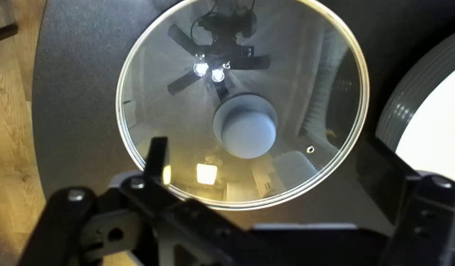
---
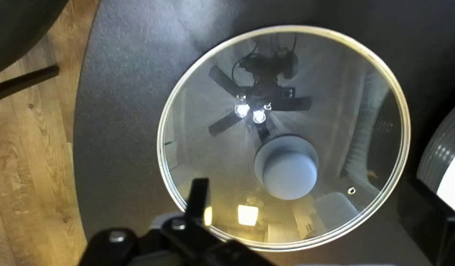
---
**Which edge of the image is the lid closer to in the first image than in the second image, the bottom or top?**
Top.

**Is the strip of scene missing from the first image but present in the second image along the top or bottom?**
Top.

